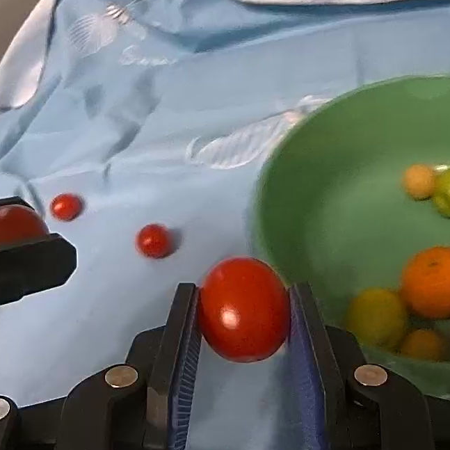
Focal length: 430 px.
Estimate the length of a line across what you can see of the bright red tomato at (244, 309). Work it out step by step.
Physical span ≈ 2.9 cm
Edges: (244, 257), (244, 362)
Span in pixels = 362 - 257 = 105 px
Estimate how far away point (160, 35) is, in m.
0.60
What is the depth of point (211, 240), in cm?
32.3
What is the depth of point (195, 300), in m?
0.11
